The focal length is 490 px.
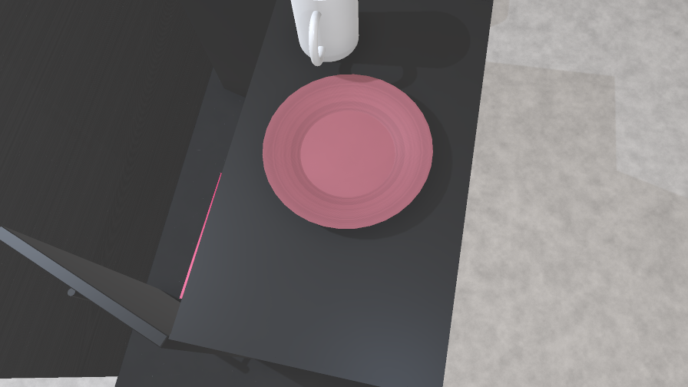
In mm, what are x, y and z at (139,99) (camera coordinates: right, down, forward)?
(-549, -252, 1306)

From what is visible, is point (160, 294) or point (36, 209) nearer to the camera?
point (160, 294)

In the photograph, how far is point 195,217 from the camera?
3.423 ft

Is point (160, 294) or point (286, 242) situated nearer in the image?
point (286, 242)

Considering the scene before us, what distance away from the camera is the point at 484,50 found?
0.62 meters

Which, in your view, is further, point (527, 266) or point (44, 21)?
point (527, 266)

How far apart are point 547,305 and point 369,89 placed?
1.43 m

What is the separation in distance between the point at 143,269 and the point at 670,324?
5.776ft

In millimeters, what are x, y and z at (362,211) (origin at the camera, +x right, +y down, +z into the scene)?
(21, 20, 535)

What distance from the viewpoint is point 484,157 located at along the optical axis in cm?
192.7

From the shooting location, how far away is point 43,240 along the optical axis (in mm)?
1018

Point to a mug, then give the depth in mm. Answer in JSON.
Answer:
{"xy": [331, 29], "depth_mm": 563}

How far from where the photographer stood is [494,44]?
2108 mm

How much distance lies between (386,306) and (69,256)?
0.44 metres

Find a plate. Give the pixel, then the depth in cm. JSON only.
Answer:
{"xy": [347, 151], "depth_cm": 57.1}

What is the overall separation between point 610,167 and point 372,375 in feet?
5.74

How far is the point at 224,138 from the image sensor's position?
1.11 m

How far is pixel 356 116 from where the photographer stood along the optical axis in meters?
0.59

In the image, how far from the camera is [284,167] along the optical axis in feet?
1.83
